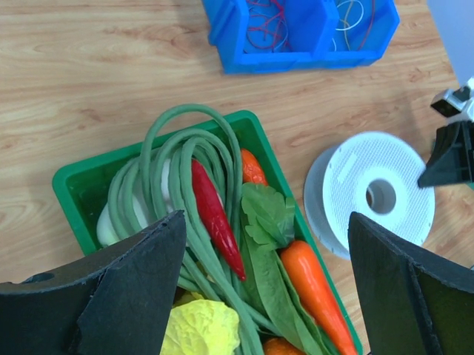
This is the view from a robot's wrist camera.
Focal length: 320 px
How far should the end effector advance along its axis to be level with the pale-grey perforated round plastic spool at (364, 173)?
23.4 centimeters

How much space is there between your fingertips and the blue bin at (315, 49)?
41.7 centimeters

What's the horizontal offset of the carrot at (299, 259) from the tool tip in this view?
right by 3.8 centimeters

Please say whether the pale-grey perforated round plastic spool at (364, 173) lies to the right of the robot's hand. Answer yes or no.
yes

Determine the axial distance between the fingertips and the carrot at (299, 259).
9.3 centimeters

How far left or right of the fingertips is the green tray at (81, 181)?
left by 19.7 centimeters

